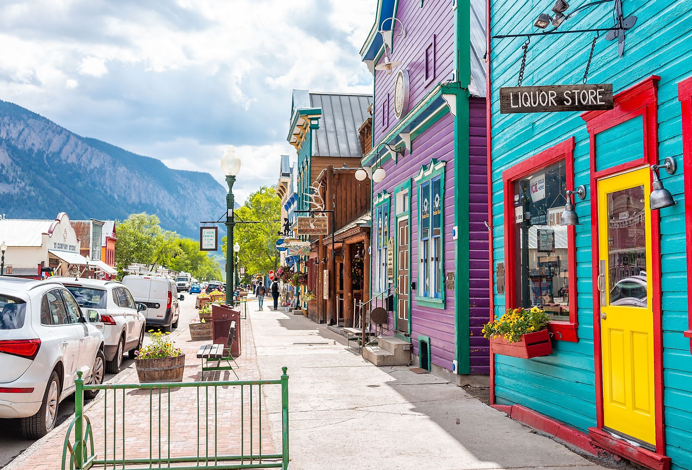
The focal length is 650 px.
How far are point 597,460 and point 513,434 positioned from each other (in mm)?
1172

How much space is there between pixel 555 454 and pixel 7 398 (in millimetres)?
5403

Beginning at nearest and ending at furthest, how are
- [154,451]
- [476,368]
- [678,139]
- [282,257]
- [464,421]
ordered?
[678,139] → [154,451] → [464,421] → [476,368] → [282,257]

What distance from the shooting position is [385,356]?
12.5 m

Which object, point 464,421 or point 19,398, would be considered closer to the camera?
point 19,398

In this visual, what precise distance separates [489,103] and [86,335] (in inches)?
253

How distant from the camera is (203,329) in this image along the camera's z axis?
1829cm

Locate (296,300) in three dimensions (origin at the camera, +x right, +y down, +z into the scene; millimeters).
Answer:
(-2856, 3782, 36972)

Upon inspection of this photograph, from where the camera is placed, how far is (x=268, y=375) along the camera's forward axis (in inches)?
452

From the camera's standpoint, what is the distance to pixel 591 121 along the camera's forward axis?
644cm

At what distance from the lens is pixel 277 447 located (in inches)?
253

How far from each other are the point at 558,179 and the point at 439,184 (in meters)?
4.12

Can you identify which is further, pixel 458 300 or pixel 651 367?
pixel 458 300

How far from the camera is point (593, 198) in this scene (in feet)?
21.0

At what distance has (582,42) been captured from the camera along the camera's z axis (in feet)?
22.3

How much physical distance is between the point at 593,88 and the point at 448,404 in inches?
185

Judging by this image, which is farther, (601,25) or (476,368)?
(476,368)

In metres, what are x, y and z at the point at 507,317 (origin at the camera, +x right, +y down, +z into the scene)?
(1.88, 0.96, 7.56)

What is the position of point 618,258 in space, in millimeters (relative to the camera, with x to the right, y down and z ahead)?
(2514, 221, 6034)

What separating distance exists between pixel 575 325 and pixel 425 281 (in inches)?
213

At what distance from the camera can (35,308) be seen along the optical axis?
705 cm

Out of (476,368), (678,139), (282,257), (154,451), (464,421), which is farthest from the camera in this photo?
(282,257)

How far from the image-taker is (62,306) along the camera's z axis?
8192 millimetres
